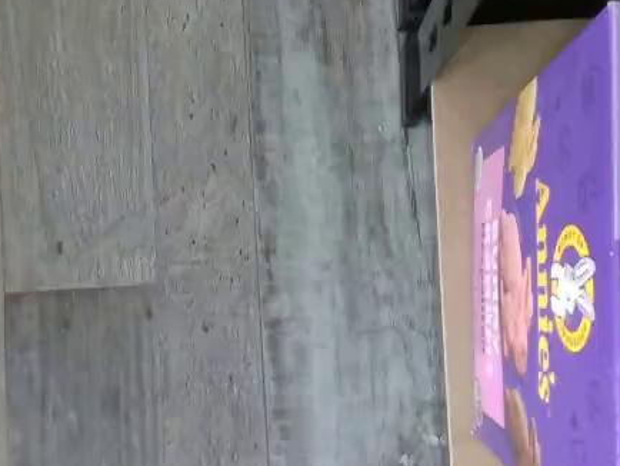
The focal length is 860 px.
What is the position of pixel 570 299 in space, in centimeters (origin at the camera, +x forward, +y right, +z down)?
(23.7, 7.0, 1.8)

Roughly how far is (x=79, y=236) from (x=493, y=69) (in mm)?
236

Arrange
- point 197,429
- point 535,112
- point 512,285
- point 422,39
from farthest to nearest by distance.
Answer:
point 197,429 → point 422,39 → point 512,285 → point 535,112

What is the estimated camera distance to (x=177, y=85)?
1.586 ft

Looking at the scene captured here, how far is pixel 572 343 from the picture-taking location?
0.237 m

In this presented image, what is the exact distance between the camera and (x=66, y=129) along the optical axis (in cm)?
47.9

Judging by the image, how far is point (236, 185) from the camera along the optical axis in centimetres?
48.0

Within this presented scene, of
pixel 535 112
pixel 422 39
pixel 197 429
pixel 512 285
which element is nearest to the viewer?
pixel 535 112

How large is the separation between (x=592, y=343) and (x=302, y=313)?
264 millimetres

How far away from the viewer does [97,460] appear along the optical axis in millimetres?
462

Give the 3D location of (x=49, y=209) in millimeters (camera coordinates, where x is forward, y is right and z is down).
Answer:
(475, -146, -13)

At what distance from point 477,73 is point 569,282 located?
0.196 metres

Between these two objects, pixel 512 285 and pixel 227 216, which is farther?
pixel 227 216

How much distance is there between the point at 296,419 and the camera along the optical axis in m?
0.468

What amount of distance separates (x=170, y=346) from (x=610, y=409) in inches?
11.83

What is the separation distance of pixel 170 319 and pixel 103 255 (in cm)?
5.2

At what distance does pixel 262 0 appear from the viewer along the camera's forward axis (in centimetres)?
49.0

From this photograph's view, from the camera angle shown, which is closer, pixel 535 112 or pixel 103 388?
pixel 535 112

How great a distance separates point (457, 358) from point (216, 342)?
0.137 metres

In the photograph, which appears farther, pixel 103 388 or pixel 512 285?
pixel 103 388

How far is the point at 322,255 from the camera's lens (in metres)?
0.478

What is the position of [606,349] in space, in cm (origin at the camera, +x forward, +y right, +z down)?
(21.1, 7.1, 2.8)

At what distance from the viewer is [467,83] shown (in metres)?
0.412
